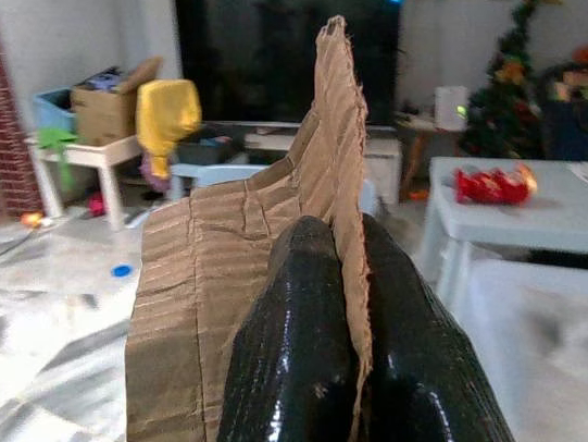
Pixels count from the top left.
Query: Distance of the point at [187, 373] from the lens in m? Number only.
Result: 0.108
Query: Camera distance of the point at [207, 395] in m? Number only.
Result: 0.105
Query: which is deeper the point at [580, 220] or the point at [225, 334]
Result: point at [580, 220]
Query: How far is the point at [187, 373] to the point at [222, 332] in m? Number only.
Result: 0.013
